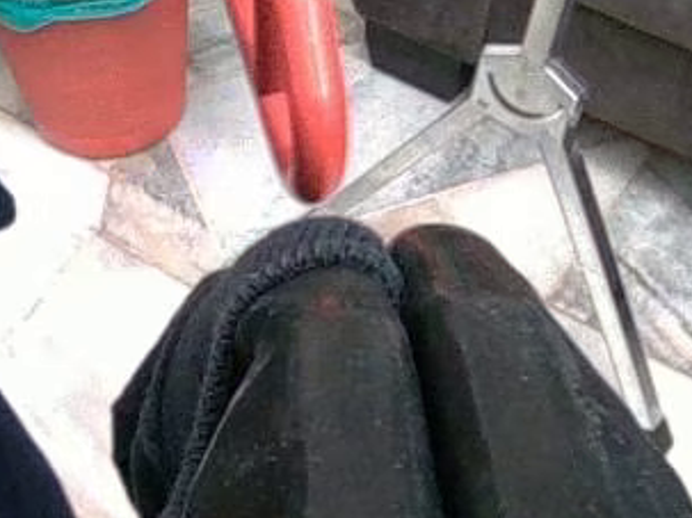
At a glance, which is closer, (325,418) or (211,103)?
(325,418)

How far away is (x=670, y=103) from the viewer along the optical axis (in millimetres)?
916

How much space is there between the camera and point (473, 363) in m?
0.072

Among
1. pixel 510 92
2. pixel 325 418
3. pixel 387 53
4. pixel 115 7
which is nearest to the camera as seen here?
pixel 325 418

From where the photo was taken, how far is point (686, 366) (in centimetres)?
90.3

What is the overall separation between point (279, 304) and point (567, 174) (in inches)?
25.61

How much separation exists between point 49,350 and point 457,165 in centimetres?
49.3

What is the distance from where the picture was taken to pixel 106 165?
1031 mm

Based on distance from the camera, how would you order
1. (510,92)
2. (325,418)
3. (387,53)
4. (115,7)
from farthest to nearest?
(387,53) > (115,7) > (510,92) > (325,418)

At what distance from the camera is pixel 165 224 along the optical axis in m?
0.980

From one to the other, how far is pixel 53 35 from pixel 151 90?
144mm

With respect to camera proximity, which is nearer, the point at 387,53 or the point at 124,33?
the point at 124,33

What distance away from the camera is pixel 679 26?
837 millimetres

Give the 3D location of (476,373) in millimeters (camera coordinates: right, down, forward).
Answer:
(10, 9, 70)

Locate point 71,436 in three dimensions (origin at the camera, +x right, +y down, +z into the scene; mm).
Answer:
(-250, 163, 813)

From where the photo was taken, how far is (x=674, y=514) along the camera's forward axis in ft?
0.212

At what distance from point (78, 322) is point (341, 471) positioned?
87.7cm

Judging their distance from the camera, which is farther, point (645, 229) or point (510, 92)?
point (645, 229)

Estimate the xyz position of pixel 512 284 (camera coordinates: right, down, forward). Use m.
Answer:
(0.015, 0.002, 0.088)

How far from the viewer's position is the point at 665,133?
3.092 ft

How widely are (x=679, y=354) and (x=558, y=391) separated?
89.5cm

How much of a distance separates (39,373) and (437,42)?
54.6 centimetres

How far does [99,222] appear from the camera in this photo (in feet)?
3.209
